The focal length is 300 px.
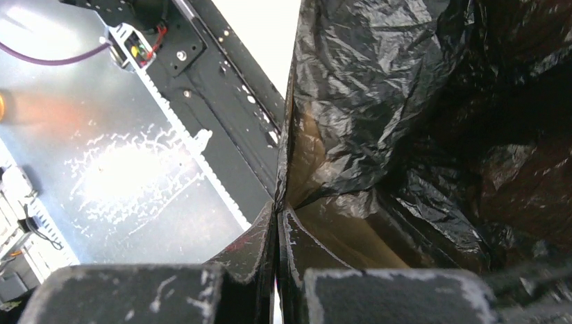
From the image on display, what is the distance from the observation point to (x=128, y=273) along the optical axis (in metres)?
0.033

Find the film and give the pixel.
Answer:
(408,100)

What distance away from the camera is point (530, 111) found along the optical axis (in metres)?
0.248

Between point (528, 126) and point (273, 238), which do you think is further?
point (528, 126)

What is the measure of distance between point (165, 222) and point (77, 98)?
265 mm

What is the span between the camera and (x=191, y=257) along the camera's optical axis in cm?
47.6

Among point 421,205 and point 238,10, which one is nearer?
point 421,205

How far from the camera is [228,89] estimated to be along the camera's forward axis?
0.424m

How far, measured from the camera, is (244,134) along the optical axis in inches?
16.71

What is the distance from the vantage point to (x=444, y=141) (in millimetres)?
296

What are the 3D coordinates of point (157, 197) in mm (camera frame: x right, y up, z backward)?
(-207, -57, -482)

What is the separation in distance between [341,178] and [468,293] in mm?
161

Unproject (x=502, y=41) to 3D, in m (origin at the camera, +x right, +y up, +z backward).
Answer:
(0.183, 0.101, -0.251)

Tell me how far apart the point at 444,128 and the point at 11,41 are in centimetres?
72.8

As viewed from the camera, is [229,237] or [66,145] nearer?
[229,237]

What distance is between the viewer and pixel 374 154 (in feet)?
0.627

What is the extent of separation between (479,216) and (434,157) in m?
0.066

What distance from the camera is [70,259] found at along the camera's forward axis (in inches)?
22.16
